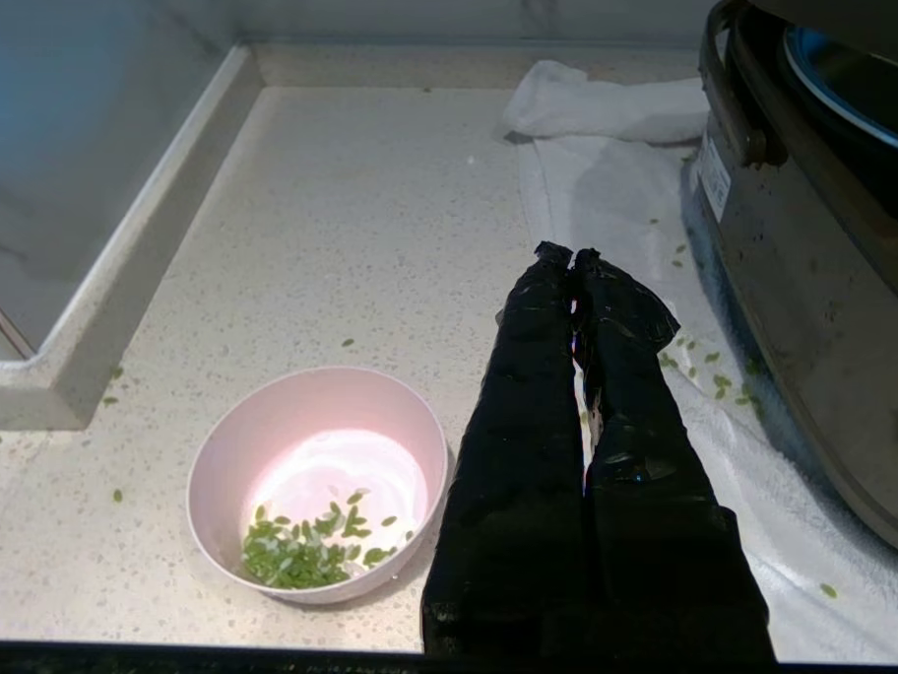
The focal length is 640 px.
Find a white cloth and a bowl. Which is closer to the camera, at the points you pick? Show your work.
White cloth: pixel (606, 187), depth ~ 51.5 cm
Bowl: pixel (330, 436), depth ~ 35.1 cm
Comparison: 35.1 < 51.5
Answer: bowl
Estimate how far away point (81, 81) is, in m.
0.38
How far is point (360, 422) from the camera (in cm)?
35.1
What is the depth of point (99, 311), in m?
0.38
